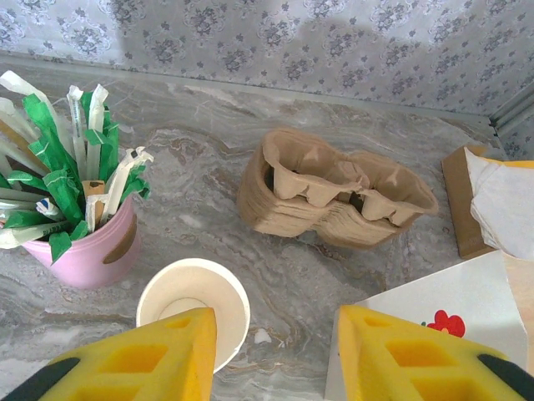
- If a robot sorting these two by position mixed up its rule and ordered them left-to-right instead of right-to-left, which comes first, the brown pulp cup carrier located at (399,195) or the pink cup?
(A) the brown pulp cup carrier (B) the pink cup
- B
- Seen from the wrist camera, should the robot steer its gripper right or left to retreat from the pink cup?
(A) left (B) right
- B
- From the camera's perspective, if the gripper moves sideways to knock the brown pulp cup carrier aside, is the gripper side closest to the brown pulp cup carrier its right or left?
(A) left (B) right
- B
